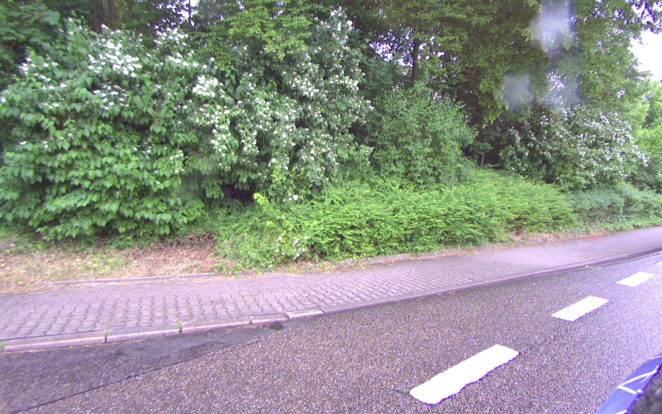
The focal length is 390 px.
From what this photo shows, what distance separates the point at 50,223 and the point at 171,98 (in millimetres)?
2846

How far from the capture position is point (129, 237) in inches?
254

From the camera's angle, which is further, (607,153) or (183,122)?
(607,153)

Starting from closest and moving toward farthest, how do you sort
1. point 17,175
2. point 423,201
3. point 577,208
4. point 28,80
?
point 17,175
point 28,80
point 423,201
point 577,208

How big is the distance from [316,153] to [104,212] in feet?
12.1

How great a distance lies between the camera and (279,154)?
655 cm

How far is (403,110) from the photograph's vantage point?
34.4ft

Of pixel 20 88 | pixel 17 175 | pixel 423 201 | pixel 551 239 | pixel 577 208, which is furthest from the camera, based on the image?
pixel 577 208

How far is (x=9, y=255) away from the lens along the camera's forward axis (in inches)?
232

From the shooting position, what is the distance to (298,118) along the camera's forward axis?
25.2 feet

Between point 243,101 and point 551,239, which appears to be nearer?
point 243,101

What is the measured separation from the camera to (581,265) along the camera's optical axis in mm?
8084

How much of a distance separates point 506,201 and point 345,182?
4.54 m

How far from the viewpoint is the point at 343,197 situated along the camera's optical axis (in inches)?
303

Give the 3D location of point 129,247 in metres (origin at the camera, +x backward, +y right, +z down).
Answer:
(-6.49, -3.41, 0.65)

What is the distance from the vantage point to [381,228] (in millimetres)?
7707

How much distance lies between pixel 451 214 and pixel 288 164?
146 inches

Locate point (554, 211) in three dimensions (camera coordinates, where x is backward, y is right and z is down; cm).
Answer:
(-1133, 638, 11)

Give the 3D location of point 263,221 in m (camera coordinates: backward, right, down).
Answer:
(-6.78, -1.18, 0.23)

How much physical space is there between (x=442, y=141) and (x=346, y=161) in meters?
2.28

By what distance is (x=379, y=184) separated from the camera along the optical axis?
905 cm

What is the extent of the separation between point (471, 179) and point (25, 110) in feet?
31.5
